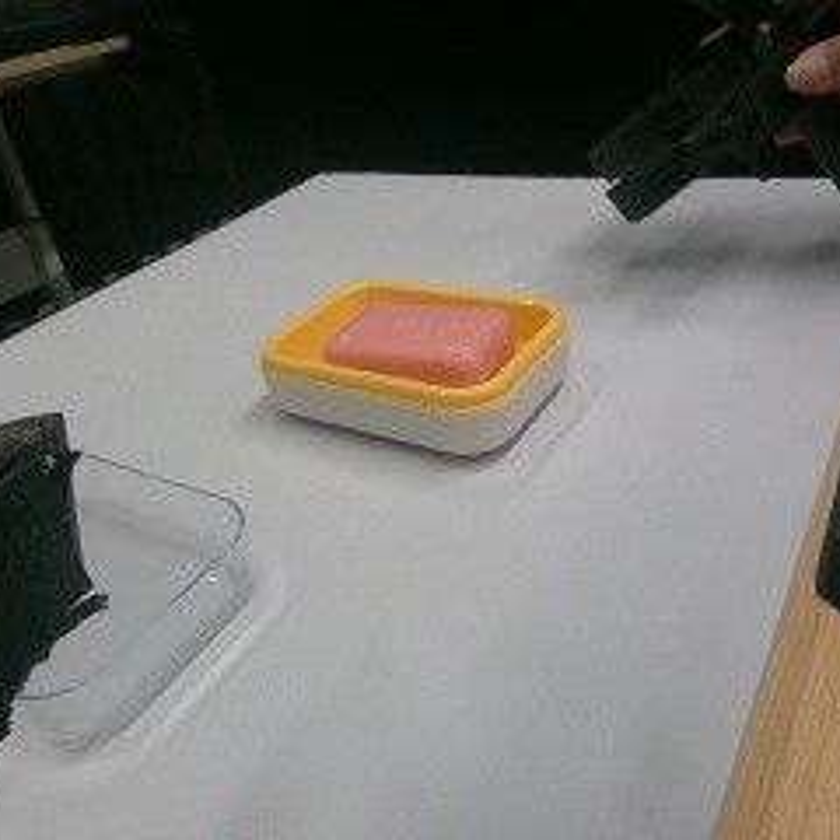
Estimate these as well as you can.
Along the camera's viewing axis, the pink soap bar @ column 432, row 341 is 330 millimeters out.
